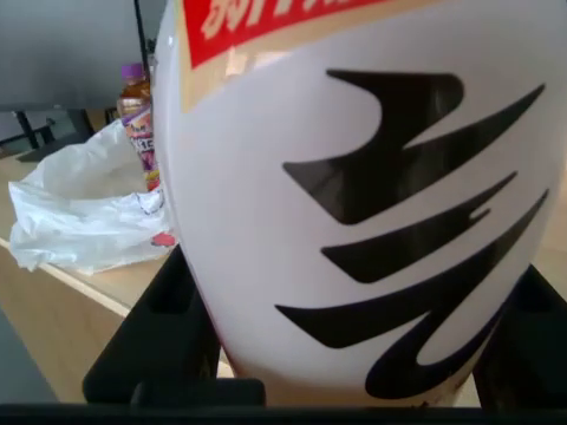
point column 70, row 181 z distance from camera = 22.1 inches
point column 138, row 378 z distance from camera = 2.7 inches
point column 98, row 269 z distance from camera = 18.7 inches
point column 49, row 69 z distance from camera = 40.3 inches
point column 137, row 132 z distance from camera = 21.1 inches
point column 206, row 254 z distance from camera = 2.7 inches
distance between point column 206, row 254 and point column 98, row 269 = 18.1 inches
point column 165, row 337 z distance from camera = 3.0 inches
